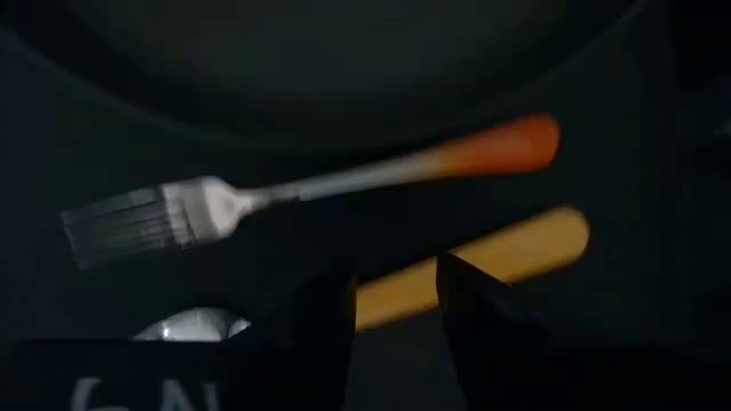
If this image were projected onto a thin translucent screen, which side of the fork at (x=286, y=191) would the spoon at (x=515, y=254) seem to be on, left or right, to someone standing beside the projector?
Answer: right
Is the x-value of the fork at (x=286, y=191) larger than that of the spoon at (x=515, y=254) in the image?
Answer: no
